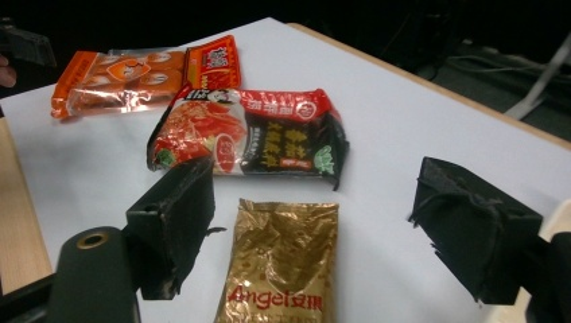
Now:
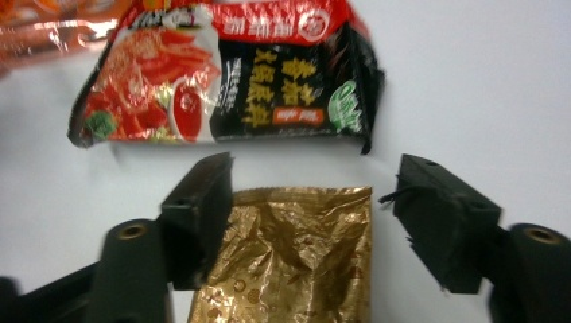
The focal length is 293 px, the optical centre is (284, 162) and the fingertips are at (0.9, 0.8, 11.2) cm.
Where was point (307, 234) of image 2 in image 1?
[300, 230]
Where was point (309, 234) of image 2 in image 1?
[300, 230]
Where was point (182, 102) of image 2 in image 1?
[222, 149]
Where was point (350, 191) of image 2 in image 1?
[327, 205]
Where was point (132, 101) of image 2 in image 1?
[187, 145]
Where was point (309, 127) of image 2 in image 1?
[302, 170]
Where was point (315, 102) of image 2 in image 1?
[306, 157]
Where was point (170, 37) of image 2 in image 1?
[213, 107]
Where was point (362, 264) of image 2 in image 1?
[332, 244]
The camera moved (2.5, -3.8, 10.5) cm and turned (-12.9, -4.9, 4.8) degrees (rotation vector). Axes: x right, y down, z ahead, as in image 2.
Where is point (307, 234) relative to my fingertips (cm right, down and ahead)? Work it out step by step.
Same point in image 1: (300, 230)
Lens distortion: small
With the camera's turn undone = (300, 230) rotated by (12.9, 4.9, -4.8) degrees = (327, 161)
Disparity in y = 161 − 234 = -73 px
Pixels from centre = 161 − 162 = -1 px
Depth = (focal length × move down − pixels from centre × move ahead) ÷ disparity = (293 × (-3.8) − (-1) × 10.5) ÷ (-73) = (-1113.4 − (-10.5)) ÷ (-73) = -1102.9 ÷ (-73) = 15.1 cm
Right of the camera = (x − centre x) × depth ÷ focal length = (307 − 284) × 15.1 ÷ 293 = 1.2 cm
Down from the camera = (y − centre y) × depth ÷ focal length = (234 − 162) × 15.1 ÷ 293 = 3.7 cm
Offset = (right, down, depth) − fingertips = (1.2, 3.7, 15.1) − (0.9, 0.8, 11.2) = (0.3, 2.9, 3.9) cm
Between the fingers? no
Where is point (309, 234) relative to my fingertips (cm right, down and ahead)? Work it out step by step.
Same point in image 1: (300, 230)
Lens distortion: small
With the camera's turn undone = (300, 230) rotated by (12.9, 4.9, -4.8) degrees = (327, 161)
Disparity in y = 161 − 234 = -73 px
Pixels from centre = 161 − 162 = -1 px
Depth = (focal length × move down − pixels from centre × move ahead) ÷ disparity = (293 × (-3.8) − (-1) × 10.5) ÷ (-73) = (-1113.4 − (-10.5)) ÷ (-73) = -1102.9 ÷ (-73) = 15.1 cm
Right of the camera = (x − centre x) × depth ÷ focal length = (309 − 284) × 15.1 ÷ 293 = 1.3 cm
Down from the camera = (y − centre y) × depth ÷ focal length = (234 − 162) × 15.1 ÷ 293 = 3.7 cm
Offset = (right, down, depth) − fingertips = (1.3, 3.7, 15.1) − (0.9, 0.8, 11.2) = (0.4, 2.9, 3.9) cm
Between the fingers? no
